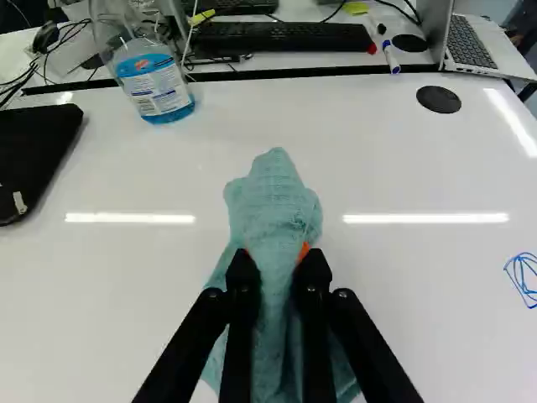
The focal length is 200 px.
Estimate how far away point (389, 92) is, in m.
0.43
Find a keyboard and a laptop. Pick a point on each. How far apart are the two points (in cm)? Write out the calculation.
Keyboard: at (216, 38), depth: about 48.3 cm
Laptop: at (466, 44), depth: about 48.5 cm
Offset in the image plane: about 62.9 cm
Depth offset = 48.5 - 48.3 = 0.2 cm
Straight-line distance = sqrt(offset in the image plane^2 + depth offset^2) = sqrt(62.9^2 + 0.2^2) = 62.9 cm
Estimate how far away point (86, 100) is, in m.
0.46
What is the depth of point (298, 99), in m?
0.43
